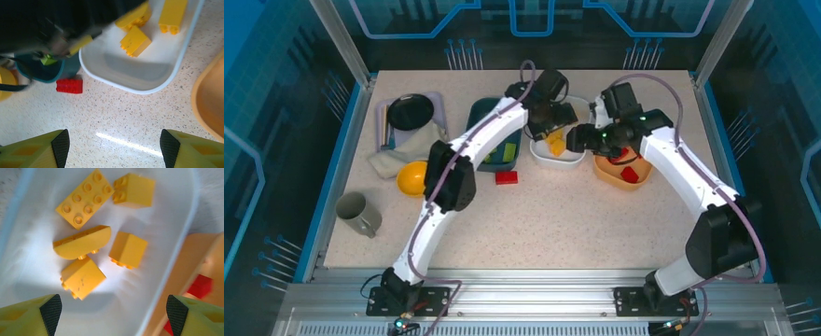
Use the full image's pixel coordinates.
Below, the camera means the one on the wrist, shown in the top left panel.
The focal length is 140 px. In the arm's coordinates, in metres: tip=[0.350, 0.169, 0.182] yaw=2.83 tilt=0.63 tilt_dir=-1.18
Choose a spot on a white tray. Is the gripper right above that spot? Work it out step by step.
White tray: pixel (140, 89)
Spot straight below the gripper: (154, 104)
Error right in the image: about -0.010 m
Error up in the image: about 0.028 m
Image right, in the arm's axes = (cos(yaw), sin(yaw)) = (cos(2.83), sin(2.83)) = (-0.952, 0.307)
Image up, in the arm's axes = (-sin(yaw), cos(yaw)) = (-0.307, -0.952)
Move = error right * image right + error up * image up = -0.010 * (-0.952, 0.307) + 0.028 * (-0.307, -0.952) = (0.001, -0.030) m
New position = tip + move = (0.350, 0.169) + (0.001, -0.030) = (0.351, 0.139) m
Distance to move = sqrt(0.001^2 + (-0.030)^2) = 0.030 m
Lined up (within 0.02 m)? 0.030 >= 0.02, so no
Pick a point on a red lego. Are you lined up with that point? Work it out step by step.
Red lego: pixel (69, 85)
Spot straight below the gripper: (154, 104)
Error right in the image: about -0.182 m
Error up in the image: about 0.036 m
Image right, in the arm's axes = (cos(yaw), sin(yaw)) = (cos(2.83), sin(2.83)) = (-0.952, 0.307)
Image up, in the arm's axes = (-sin(yaw), cos(yaw)) = (-0.307, -0.952)
Move = error right * image right + error up * image up = -0.182 * (-0.952, 0.307) + 0.036 * (-0.307, -0.952) = (0.162, -0.090) m
New position = tip + move = (0.350, 0.169) + (0.162, -0.090) = (0.512, 0.079) m
Distance to move = sqrt(0.162^2 + (-0.090)^2) = 0.185 m
Lined up (within 0.02 m)? 0.185 >= 0.02, so no
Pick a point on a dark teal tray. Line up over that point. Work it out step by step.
Dark teal tray: pixel (42, 72)
Spot straight below the gripper: (154, 104)
Error right in the image: about -0.277 m
Error up in the image: about 0.074 m
Image right, in the arm's axes = (cos(yaw), sin(yaw)) = (cos(2.83), sin(2.83)) = (-0.952, 0.307)
Image up, in the arm's axes = (-sin(yaw), cos(yaw)) = (-0.307, -0.952)
Move = error right * image right + error up * image up = -0.277 * (-0.952, 0.307) + 0.074 * (-0.307, -0.952) = (0.241, -0.155) m
New position = tip + move = (0.350, 0.169) + (0.241, -0.155) = (0.591, 0.014) m
Distance to move = sqrt(0.241^2 + (-0.155)^2) = 0.287 m
Lined up before the move (within 0.02 m)? 0.287 >= 0.02, so no
